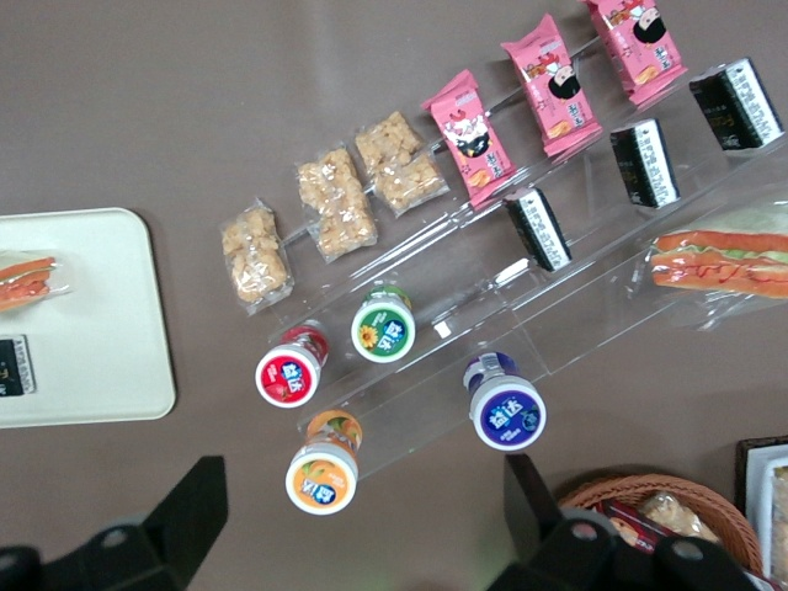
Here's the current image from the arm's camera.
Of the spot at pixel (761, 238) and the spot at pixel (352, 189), the spot at pixel (761, 238) is higher.
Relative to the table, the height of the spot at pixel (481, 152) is 6.5cm.
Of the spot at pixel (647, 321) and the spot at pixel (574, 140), the spot at pixel (574, 140) is higher.
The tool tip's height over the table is 42.1cm.
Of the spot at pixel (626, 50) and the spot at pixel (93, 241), the spot at pixel (93, 241) is lower.
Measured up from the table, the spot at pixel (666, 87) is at 5.7cm.
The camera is 56.3cm above the table.
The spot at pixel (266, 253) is 5.0cm above the table.
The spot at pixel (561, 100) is 6.6cm above the table.
